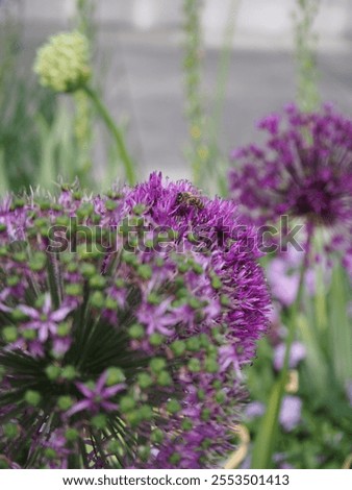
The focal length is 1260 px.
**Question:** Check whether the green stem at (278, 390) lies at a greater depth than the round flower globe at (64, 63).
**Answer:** No

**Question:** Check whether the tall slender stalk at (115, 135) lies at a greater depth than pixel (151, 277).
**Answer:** Yes

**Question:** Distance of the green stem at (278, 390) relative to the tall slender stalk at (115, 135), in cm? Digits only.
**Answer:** 22

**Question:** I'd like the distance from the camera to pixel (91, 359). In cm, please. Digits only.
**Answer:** 59

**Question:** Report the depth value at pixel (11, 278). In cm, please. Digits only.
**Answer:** 58

